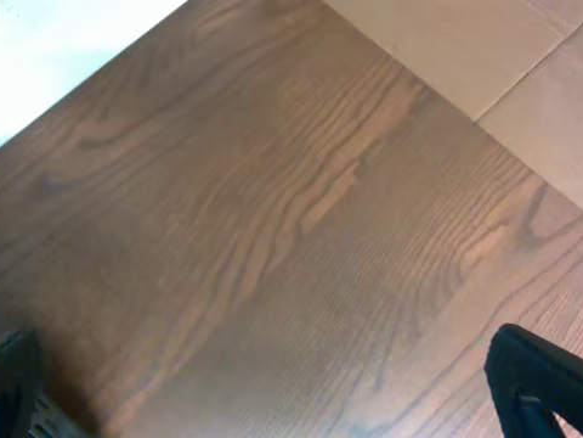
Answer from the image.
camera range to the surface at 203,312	0.451 m
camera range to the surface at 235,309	0.456 m
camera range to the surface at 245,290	0.463 m
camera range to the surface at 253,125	0.516 m
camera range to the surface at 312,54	0.552 m
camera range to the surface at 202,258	0.466 m
